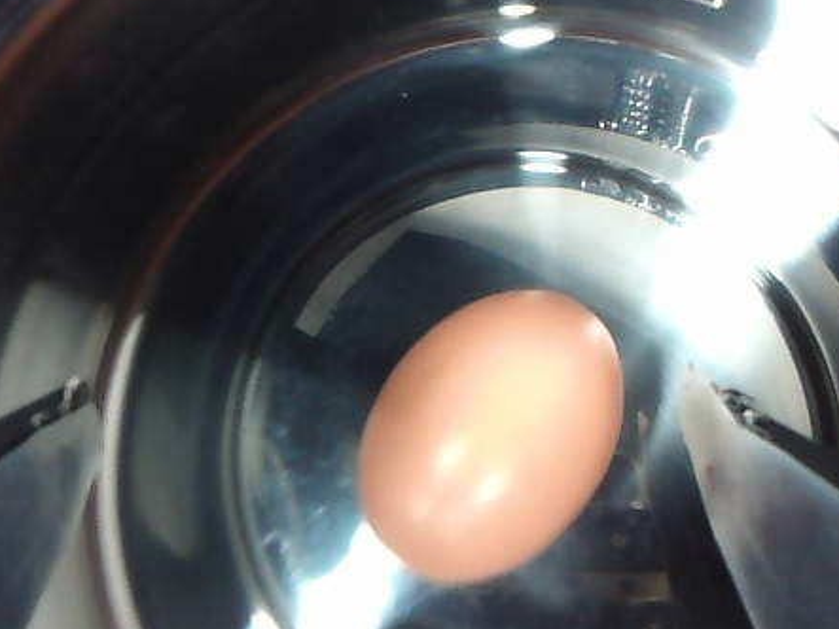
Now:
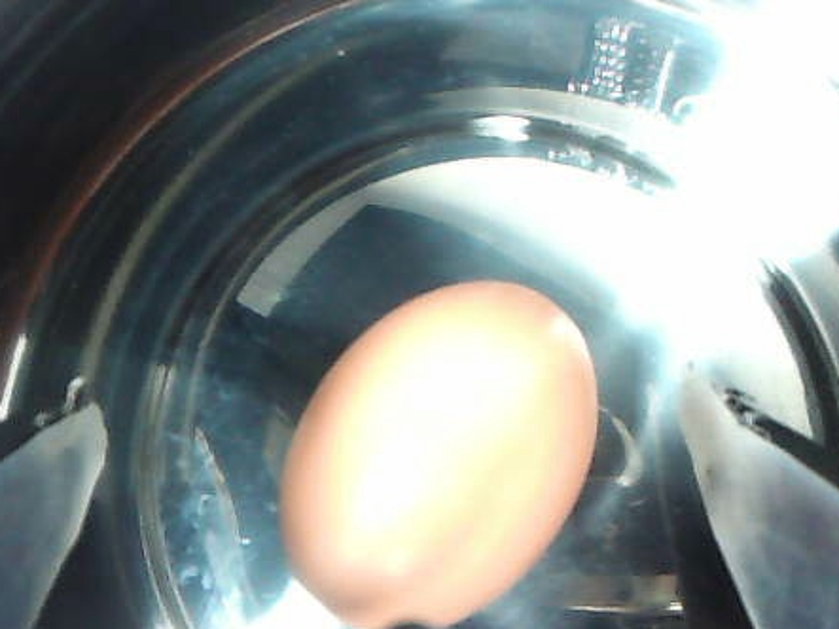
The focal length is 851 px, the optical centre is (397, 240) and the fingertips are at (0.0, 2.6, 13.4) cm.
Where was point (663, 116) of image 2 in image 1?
[684, 152]
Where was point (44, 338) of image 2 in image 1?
[153, 323]
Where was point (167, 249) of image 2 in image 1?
[255, 256]
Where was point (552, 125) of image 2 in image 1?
[585, 159]
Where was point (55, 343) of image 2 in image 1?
[161, 329]
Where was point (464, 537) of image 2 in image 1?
[508, 505]
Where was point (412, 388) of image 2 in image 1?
[464, 377]
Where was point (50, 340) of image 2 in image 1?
[157, 326]
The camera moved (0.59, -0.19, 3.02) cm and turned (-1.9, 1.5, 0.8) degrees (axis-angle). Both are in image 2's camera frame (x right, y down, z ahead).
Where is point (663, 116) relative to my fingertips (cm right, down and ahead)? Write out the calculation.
In image 1: (684, 152)
Lens distortion: small, but the point shifts too little to triangulate reliably
Estimated depth ~ 17.9 cm
Right of the camera = (x - centre x) * depth / focal length = (663 - 397) * 17.9 / 851 = 5.6 cm
Down from the camera = (y - centre y) * depth / focal length = (116 - 240) * 17.9 / 851 = -2.6 cm
From the fingertips = (right, down, depth) - fingertips = (5.6, -2.6, 17.9) - (0.0, 2.6, 13.4) = (5.6, -5.2, 4.5) cm
Between the fingers? no
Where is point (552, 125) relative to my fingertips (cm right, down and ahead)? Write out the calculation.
In image 1: (585, 159)
Lens distortion: small
Without the rotation = (585, 159) rotated by (1.9, -1.5, -0.8) degrees = (561, 128)
Disparity in x = 561 - 552 = 9 px, too small to triangulate
Estimated depth ~ 19.5 cm
Right of the camera = (x - centre x) * depth / focal length = (552 - 397) * 19.5 / 851 = 3.6 cm
Down from the camera = (y - centre y) * depth / focal length = (125 - 240) * 19.5 / 851 = -2.6 cm
From the fingertips = (right, down, depth) - fingertips = (3.6, -2.6, 19.5) - (0.0, 2.6, 13.4) = (3.6, -5.2, 6.1) cm
Between the fingers? no
